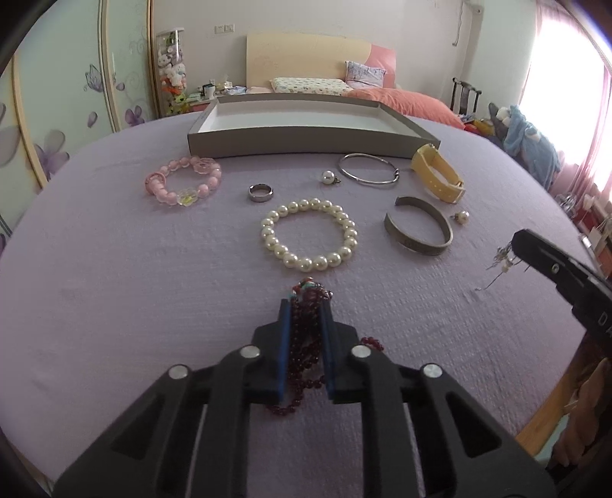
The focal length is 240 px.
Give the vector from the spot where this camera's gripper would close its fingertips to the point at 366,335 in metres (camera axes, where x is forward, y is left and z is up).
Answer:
(-0.007, -0.035, -0.013)

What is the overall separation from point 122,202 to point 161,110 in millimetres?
2214

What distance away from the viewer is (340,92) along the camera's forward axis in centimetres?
156.9

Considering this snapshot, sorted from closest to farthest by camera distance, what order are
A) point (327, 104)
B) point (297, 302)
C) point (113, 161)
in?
1. point (297, 302)
2. point (113, 161)
3. point (327, 104)

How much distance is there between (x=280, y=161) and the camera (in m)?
0.242

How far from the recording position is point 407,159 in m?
0.281

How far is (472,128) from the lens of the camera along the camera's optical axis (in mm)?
1625

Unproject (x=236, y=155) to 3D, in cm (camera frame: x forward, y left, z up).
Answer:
(24.3, 7.7, 10.6)

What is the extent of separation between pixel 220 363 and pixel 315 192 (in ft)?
0.553

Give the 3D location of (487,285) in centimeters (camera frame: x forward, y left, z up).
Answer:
(15.1, -15.3, -3.0)

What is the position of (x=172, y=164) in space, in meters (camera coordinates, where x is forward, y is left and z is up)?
(0.218, 0.147, 0.095)

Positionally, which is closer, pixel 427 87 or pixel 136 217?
pixel 136 217

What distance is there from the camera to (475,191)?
0.836ft

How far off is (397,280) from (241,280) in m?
0.102

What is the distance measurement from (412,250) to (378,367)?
0.123m

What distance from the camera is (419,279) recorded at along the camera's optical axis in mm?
152

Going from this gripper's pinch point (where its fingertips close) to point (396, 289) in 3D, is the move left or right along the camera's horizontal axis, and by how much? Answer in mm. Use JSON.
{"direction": "right", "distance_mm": 61}

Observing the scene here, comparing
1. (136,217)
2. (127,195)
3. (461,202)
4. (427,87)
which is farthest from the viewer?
(427,87)

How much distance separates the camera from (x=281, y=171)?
22.7cm

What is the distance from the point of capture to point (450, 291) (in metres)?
0.146

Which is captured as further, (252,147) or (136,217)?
(252,147)

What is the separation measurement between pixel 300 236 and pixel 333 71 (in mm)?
2327

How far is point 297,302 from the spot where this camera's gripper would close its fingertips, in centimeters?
1.0

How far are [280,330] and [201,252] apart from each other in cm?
9.1

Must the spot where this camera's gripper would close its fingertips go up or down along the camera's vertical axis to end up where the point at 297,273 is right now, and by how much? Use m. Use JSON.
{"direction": "up", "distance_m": 0.020}

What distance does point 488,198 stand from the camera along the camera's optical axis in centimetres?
25.0

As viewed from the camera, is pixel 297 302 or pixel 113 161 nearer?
pixel 297 302
